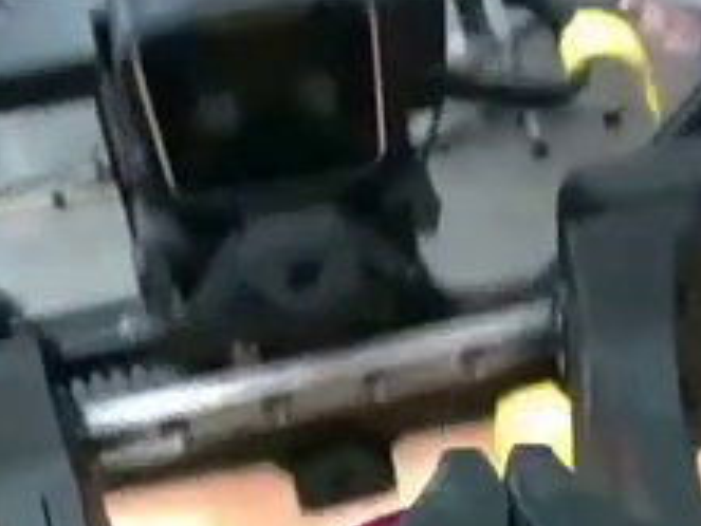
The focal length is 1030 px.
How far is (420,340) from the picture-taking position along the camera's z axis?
20.1cm

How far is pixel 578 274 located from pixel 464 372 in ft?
0.11

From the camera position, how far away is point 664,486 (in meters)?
0.15

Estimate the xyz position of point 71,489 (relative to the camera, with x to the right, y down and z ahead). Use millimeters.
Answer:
(-44, 36, 164)

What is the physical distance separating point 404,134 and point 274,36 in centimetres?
3.5

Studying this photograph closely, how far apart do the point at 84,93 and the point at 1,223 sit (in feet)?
8.63

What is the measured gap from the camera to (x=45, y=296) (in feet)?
9.88

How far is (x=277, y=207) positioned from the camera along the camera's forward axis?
20.1 cm

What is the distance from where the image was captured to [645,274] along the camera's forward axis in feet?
0.58

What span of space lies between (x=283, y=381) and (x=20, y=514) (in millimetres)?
55

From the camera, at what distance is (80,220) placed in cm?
353.8

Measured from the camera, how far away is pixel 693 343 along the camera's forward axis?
0.626 ft

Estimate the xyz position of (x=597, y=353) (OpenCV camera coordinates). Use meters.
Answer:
(0.042, 0.015, 0.170)

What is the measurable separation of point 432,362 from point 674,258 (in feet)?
0.16

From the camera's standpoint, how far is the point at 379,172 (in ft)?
0.67

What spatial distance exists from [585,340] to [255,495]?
42.4 centimetres

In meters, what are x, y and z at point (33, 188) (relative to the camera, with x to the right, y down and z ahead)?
(-1.181, -0.273, 3.945)

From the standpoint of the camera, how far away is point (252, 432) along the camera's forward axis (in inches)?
7.80
